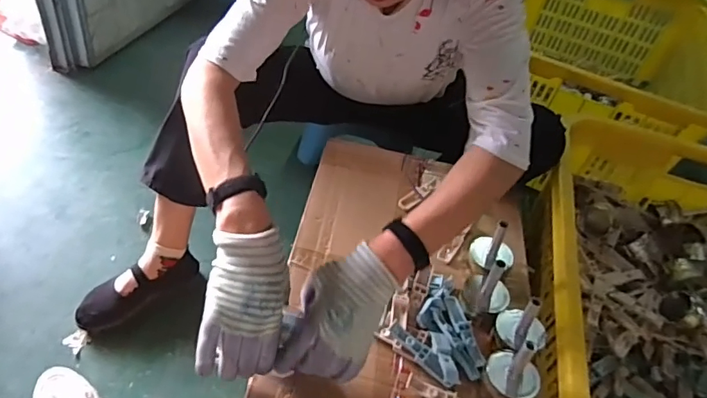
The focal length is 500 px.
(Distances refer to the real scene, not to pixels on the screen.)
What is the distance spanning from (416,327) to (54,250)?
2.454 ft

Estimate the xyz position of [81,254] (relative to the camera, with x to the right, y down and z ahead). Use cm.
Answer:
(-55.3, 11.3, 97.7)

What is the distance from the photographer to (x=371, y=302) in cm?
59.0

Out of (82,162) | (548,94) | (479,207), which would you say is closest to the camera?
(479,207)

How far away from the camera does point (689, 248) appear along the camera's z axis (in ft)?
3.497

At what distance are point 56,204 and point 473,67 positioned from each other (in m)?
0.888

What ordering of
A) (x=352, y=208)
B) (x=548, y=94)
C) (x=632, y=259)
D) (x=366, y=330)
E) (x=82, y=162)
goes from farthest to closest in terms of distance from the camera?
(x=548, y=94), (x=82, y=162), (x=632, y=259), (x=352, y=208), (x=366, y=330)

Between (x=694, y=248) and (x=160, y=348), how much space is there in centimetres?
103.5

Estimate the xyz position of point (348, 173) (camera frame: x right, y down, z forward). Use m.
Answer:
(-0.011, -0.044, 0.853)

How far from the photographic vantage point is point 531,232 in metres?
1.007

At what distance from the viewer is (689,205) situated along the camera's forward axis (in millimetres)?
1097

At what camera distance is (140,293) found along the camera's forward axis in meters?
0.916

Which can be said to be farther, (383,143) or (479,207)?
(383,143)

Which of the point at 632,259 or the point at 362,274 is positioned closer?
the point at 362,274

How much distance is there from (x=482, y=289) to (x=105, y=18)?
4.078ft

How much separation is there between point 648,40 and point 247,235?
1.807 meters

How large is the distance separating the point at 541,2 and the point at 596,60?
29.1 centimetres

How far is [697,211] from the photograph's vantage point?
1.090m

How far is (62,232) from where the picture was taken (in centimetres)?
99.6

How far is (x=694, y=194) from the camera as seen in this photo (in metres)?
1.099

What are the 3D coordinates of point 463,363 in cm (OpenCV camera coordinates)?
(13.3, 20.2, 66.5)

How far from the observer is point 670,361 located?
36.31 inches
